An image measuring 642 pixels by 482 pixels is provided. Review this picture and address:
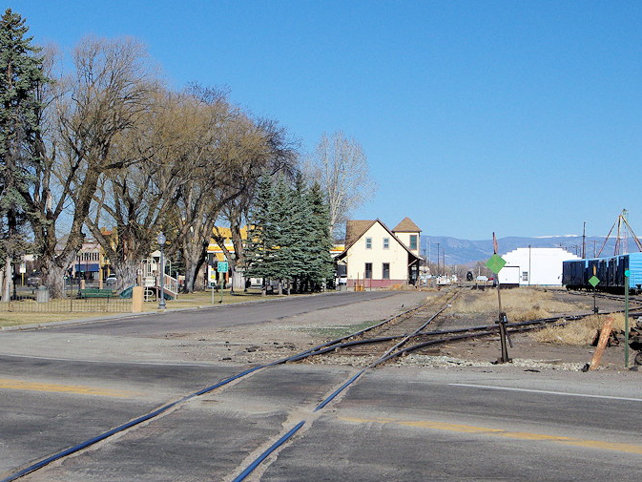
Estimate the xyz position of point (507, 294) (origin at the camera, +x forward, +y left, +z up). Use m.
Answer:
(79.00, -16.58, -4.74)

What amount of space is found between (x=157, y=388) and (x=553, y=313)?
1255 inches

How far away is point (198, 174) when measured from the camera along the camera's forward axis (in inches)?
2528

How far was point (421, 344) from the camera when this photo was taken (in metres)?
24.5

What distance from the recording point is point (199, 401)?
41.8 ft

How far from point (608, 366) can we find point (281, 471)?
12.3m

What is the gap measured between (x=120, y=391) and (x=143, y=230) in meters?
48.6

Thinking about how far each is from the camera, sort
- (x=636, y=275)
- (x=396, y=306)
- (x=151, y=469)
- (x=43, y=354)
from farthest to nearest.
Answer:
(x=636, y=275) → (x=396, y=306) → (x=43, y=354) → (x=151, y=469)

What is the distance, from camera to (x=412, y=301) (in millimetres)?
66929

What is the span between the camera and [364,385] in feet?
48.3

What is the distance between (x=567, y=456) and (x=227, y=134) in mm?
58678

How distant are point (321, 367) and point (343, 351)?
14.9ft

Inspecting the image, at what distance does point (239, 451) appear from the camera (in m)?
9.24

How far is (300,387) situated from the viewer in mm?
14259

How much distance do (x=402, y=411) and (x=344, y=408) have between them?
0.81 metres

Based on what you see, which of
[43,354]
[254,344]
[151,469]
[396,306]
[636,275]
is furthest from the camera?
[636,275]

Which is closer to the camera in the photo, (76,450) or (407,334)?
(76,450)

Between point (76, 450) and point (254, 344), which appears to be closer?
point (76, 450)

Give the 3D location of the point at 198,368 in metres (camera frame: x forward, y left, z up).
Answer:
(17.23, 2.34, -2.45)

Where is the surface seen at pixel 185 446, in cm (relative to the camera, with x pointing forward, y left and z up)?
(955, 143, -217)

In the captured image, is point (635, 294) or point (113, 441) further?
point (635, 294)

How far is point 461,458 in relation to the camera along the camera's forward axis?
8.92 metres

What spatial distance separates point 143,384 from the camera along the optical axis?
14772 mm
